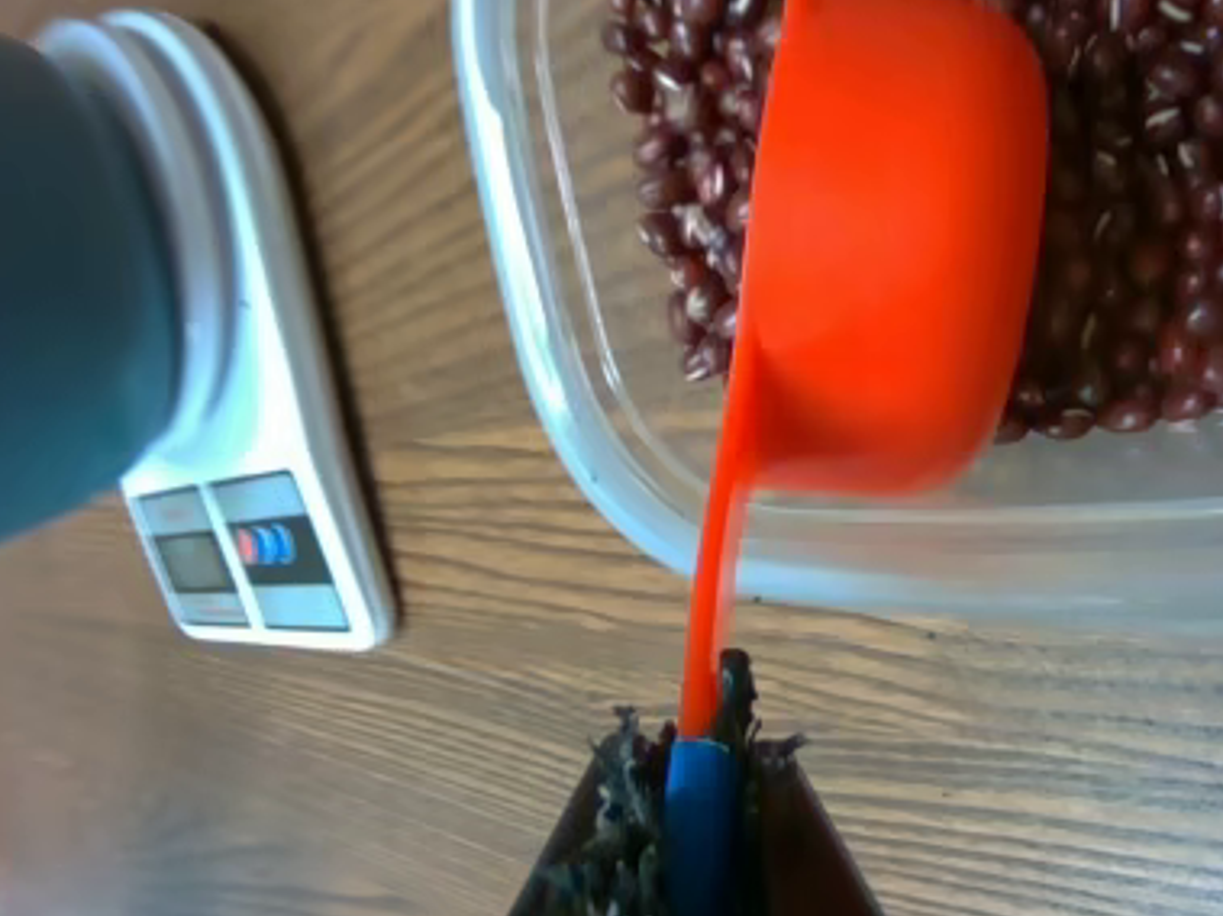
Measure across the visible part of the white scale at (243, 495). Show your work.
Physical size ~ 21.4 cm
Edge pixels: (120, 10), (283, 644)
Size in pixels = sqrt((283 - 120)**2 + (644 - 10)**2) = 655 px
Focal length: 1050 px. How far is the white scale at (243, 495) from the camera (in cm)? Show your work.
Depth = focal length * physical size / size in pixels = 1050 * 21.4 / 655 = 34.3 cm
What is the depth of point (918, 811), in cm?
21.5
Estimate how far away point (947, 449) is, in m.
0.12
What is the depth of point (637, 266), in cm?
16.1
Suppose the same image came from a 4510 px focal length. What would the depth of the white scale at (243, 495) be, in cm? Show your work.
Depth = focal length * physical size / size in pixels = 4510 * 21.4 / 655 = 147.3 cm
